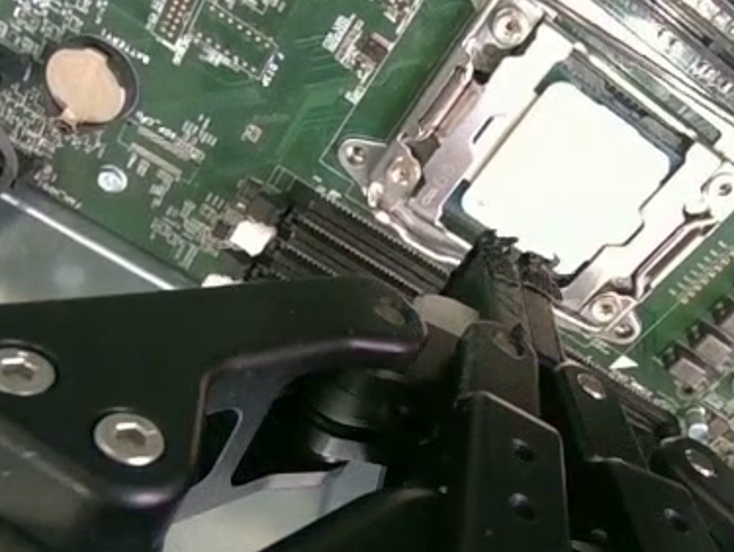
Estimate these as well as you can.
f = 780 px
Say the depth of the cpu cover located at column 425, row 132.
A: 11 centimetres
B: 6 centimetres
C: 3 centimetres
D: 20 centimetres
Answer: D
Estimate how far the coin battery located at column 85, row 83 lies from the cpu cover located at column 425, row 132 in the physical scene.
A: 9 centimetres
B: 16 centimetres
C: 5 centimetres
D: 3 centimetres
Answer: A
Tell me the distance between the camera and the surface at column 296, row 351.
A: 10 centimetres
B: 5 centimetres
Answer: A
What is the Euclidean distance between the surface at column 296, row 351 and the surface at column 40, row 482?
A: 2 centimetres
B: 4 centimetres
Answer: B
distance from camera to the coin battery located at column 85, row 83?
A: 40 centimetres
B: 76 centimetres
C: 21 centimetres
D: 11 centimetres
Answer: C
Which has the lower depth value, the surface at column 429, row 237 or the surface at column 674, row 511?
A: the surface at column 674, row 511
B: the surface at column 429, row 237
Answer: A
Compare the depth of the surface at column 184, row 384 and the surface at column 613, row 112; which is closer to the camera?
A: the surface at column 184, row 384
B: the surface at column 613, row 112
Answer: A
